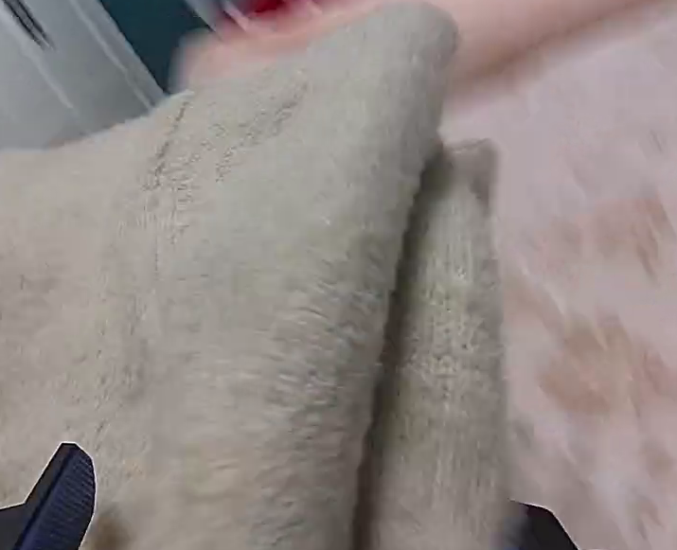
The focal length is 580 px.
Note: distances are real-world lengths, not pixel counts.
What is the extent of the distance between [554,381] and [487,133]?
0.457 metres

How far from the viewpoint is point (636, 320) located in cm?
38.8

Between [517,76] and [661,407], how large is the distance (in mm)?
679

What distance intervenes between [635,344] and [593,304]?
59 millimetres

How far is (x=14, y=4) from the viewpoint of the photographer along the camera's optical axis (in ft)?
5.296

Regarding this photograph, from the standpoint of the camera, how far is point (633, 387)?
34.4 centimetres

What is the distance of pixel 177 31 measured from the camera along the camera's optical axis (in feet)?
6.487

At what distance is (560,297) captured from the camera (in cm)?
45.1

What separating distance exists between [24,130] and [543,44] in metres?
1.450

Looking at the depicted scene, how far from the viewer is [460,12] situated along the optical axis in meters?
0.908

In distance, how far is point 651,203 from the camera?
47.6cm

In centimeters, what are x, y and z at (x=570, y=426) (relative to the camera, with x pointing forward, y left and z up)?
(34.8, -15.1, -9.4)

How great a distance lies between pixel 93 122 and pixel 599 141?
1.707 m

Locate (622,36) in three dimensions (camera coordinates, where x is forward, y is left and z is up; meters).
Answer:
(0.801, -0.459, 0.377)

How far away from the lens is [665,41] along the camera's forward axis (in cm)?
71.7

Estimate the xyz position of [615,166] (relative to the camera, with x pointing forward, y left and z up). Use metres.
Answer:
(0.551, -0.287, 0.113)

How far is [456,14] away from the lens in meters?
0.909

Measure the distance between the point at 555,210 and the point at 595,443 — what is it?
280 mm
